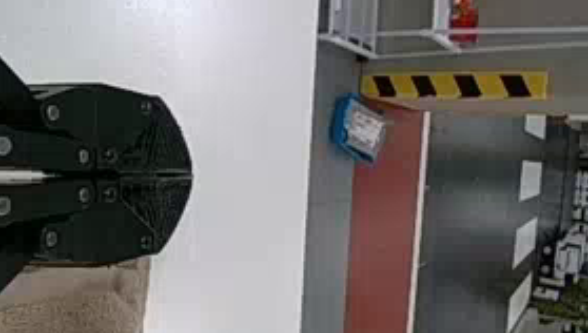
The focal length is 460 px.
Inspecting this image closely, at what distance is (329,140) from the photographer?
1939mm

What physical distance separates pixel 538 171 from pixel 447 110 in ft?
18.032

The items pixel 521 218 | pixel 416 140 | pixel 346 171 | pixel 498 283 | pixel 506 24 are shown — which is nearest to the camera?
pixel 506 24

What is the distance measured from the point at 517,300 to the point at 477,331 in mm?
2371

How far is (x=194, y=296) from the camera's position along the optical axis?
31.7cm

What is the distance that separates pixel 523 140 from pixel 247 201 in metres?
6.195

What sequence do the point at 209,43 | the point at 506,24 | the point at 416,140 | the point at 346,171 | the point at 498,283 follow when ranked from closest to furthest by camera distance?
the point at 209,43 → the point at 506,24 → the point at 346,171 → the point at 416,140 → the point at 498,283

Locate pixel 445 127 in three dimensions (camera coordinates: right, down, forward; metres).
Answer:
(1.095, -0.281, 3.197)

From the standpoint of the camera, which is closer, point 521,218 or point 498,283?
point 498,283

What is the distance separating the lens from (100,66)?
25.4cm

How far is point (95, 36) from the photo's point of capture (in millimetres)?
251

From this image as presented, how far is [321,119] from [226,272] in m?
1.569

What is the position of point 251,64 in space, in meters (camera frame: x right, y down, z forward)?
(-0.030, -0.075, 0.342)

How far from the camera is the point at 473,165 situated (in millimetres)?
3844

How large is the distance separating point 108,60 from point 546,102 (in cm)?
195.2

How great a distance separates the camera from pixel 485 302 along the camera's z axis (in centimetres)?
465.7

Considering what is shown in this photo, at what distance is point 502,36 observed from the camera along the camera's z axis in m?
1.670

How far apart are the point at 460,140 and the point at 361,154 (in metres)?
1.814

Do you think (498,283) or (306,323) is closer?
(306,323)

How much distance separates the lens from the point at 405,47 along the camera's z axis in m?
1.929

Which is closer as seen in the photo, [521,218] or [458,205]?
[458,205]

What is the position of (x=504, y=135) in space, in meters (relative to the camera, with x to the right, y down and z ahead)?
(2.307, -0.337, 4.779)

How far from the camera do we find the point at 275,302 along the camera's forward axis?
0.386m
